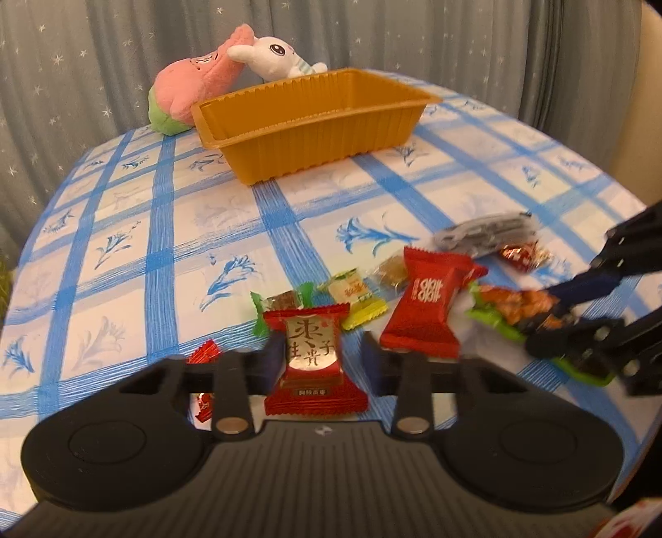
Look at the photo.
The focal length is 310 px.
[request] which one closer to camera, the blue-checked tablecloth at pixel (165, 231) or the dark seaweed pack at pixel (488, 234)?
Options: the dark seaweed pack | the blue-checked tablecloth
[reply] the dark seaweed pack
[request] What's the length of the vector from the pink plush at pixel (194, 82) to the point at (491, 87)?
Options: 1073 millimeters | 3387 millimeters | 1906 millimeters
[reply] 1073 millimeters
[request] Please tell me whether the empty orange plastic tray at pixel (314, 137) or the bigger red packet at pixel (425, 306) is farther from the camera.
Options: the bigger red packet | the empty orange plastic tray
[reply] the empty orange plastic tray
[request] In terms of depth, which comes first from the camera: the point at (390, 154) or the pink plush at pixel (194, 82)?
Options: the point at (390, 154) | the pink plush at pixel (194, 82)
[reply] the point at (390, 154)
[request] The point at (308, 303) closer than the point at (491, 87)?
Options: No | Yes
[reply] Yes
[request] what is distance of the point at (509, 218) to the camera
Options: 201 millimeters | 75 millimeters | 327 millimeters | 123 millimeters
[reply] 201 millimeters
